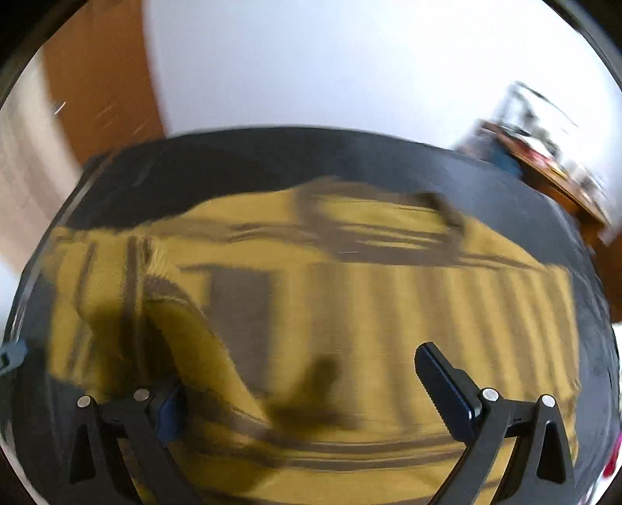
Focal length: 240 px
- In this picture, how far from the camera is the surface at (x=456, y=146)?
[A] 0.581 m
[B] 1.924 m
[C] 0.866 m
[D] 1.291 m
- [D]
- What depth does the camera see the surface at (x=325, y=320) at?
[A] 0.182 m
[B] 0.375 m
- [A]
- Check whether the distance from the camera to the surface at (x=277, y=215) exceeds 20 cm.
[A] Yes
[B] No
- [A]
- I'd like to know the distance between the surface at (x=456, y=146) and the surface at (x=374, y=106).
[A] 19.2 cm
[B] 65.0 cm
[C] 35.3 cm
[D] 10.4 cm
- [B]
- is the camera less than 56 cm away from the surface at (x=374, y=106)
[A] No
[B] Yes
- [A]
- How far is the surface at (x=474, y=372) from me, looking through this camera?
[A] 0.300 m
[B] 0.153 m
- [B]
